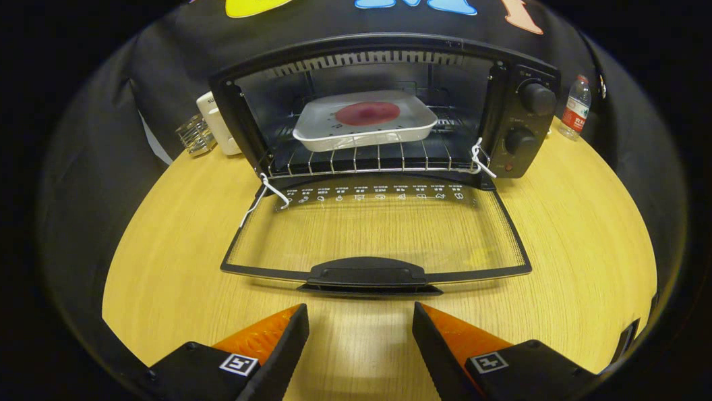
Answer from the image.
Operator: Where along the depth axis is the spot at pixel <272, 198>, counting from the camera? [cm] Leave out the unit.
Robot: 24.7
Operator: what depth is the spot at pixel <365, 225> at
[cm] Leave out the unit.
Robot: 20.0
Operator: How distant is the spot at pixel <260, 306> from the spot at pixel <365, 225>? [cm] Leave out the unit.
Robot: 13.0
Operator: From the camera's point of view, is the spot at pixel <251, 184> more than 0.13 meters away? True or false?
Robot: true
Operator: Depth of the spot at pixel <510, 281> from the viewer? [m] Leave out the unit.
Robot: 0.132
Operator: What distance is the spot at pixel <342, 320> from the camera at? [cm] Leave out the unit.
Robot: 14.0
